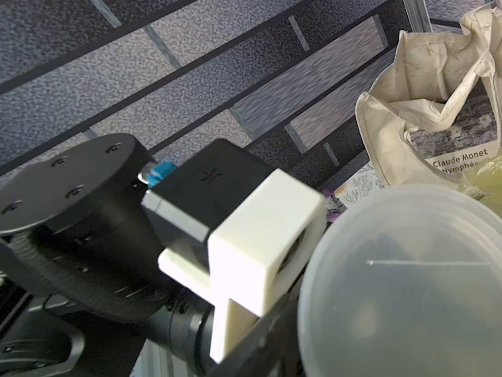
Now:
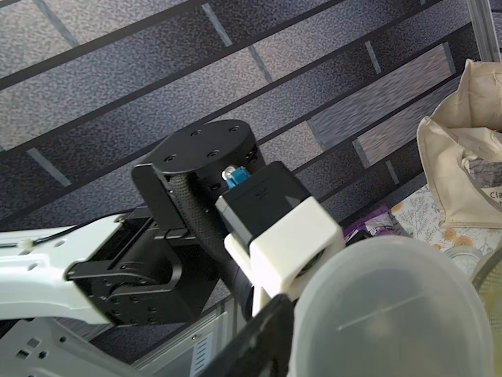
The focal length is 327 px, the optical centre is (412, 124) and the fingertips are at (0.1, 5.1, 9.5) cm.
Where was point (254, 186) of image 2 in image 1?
[197, 169]
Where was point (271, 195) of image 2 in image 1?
[223, 176]
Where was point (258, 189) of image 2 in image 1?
[203, 172]
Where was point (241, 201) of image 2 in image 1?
[183, 190]
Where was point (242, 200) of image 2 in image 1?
[184, 188]
